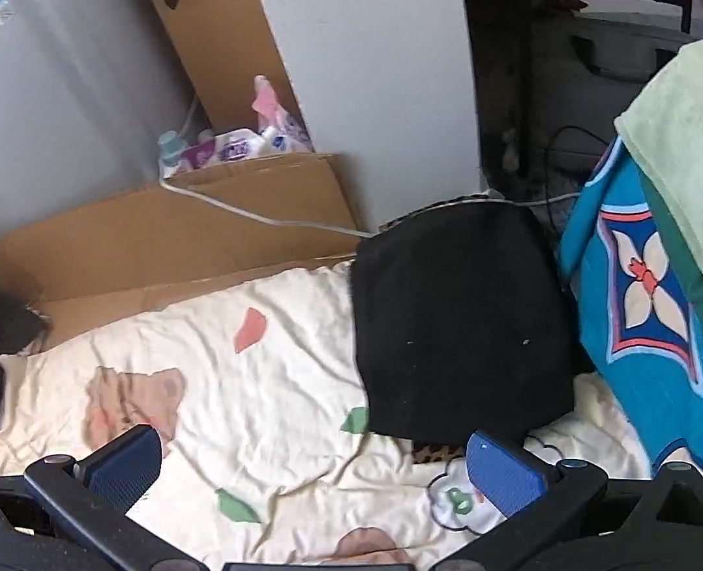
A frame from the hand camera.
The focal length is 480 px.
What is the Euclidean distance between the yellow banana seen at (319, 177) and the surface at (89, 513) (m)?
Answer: not in this picture
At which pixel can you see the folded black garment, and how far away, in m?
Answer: (458, 324), 0.602m
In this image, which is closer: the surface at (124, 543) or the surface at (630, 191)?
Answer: the surface at (124, 543)
